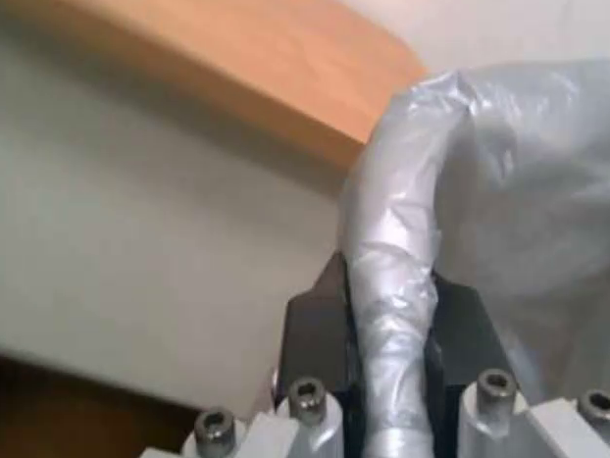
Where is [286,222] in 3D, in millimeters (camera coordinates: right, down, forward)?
(-9, -3, 261)

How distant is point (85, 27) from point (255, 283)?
0.410ft

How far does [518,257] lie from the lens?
0.501 feet

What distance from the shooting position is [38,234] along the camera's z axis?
9.81 inches

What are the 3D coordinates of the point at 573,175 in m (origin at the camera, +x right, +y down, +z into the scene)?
(0.081, -0.012, 0.139)

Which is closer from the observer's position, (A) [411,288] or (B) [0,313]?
(A) [411,288]

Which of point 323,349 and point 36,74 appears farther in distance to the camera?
point 36,74

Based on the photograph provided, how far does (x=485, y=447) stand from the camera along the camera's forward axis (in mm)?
84

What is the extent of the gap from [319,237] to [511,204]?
135mm

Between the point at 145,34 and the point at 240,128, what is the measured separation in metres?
0.05

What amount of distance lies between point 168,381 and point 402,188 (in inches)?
8.56

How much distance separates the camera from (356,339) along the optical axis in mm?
110

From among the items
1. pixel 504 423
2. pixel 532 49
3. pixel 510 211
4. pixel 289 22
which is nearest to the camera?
pixel 504 423

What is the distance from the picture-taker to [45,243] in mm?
251

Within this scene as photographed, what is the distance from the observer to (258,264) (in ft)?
0.88

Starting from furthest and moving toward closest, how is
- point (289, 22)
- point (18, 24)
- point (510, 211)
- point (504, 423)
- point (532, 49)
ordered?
point (532, 49)
point (289, 22)
point (18, 24)
point (510, 211)
point (504, 423)

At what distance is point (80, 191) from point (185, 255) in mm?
56

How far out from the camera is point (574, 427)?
73mm

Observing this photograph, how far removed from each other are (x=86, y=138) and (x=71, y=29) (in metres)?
0.04

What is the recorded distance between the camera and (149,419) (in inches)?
21.02

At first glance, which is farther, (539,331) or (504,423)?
(539,331)

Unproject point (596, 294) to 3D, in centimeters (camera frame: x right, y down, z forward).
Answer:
(10.3, 1.7, 16.0)

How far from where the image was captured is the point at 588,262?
153 mm
